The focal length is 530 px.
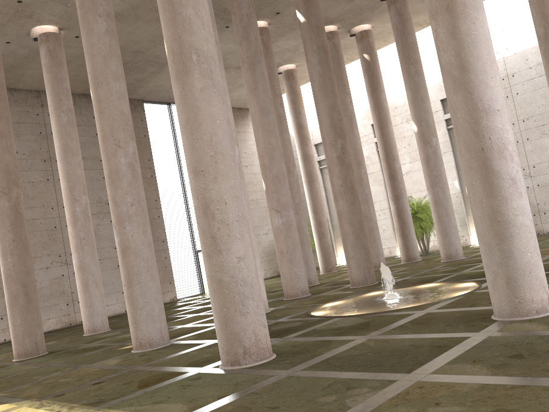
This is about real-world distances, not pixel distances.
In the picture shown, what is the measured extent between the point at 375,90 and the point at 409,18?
3.67 meters

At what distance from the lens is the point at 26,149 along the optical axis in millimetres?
22899

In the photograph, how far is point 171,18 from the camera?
8272 mm

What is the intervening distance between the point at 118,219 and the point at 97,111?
2.46 m

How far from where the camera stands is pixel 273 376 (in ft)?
22.6

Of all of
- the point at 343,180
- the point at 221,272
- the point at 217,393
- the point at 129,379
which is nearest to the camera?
the point at 217,393

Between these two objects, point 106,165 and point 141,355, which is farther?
point 106,165

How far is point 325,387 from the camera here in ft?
19.4

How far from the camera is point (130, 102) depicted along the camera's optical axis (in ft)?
88.9

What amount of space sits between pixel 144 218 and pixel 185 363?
391 centimetres

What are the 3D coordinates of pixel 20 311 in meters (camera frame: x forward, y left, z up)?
(14.08, 6.70, -2.80)

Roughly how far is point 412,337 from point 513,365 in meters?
2.33

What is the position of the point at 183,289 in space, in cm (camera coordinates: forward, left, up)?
(2757, 470, -429)

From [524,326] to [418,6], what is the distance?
18647 millimetres

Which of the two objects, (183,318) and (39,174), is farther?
(39,174)

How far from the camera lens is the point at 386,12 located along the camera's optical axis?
73.6 feet

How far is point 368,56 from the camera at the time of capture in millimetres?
23290

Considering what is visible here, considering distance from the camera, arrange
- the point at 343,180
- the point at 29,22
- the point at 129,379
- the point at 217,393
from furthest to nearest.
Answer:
the point at 29,22
the point at 343,180
the point at 129,379
the point at 217,393

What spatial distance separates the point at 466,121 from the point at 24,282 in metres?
11.9

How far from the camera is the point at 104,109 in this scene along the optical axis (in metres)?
11.8

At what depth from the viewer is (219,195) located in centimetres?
800

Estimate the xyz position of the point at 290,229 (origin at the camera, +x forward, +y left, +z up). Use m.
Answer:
(16.65, -0.49, -0.73)

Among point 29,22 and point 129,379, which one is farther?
point 29,22
